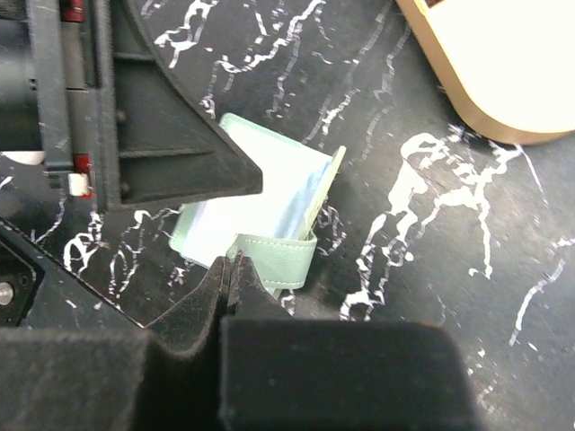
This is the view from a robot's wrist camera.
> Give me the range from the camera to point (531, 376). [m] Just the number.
0.225
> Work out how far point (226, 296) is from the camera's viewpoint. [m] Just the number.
0.102
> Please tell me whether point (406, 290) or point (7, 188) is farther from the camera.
point (7, 188)
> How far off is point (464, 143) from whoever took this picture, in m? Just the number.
0.237
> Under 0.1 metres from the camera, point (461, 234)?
no
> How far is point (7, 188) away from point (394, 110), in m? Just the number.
0.330
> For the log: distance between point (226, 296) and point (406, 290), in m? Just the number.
0.167
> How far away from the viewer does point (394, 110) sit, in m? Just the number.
0.247
